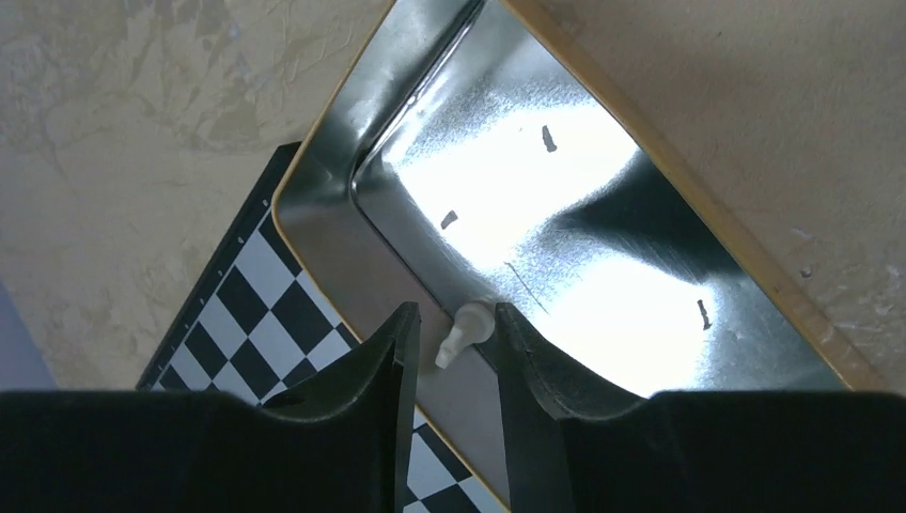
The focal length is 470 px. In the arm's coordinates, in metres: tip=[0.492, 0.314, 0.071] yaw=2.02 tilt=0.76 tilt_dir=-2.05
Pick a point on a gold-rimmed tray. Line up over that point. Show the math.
Gold-rimmed tray: at (557, 214)
Where the gripper would land: (513, 271)
Offset right in the picture ≈ 0.016 m
Offset up in the picture ≈ 0.024 m
Picture right, in the arm's axes = (cos(yaw), sin(yaw)) = (cos(2.02), sin(2.02)) = (-0.434, 0.901)
Picture up, in the arm's axes = (-sin(yaw), cos(yaw)) = (-0.901, -0.434)
Move = offset right × picture right + offset up × picture up = 0.016 × (-0.434, 0.901) + 0.024 × (-0.901, -0.434) = (-0.029, 0.004) m
New position = tip + move = (0.492, 0.314) + (-0.029, 0.004) = (0.463, 0.318) m
Length of the move = √((-0.029)² + 0.004²) = 0.029 m
Lined up before moving (within 0.02 m)? 0.029 ≥ 0.02, so no
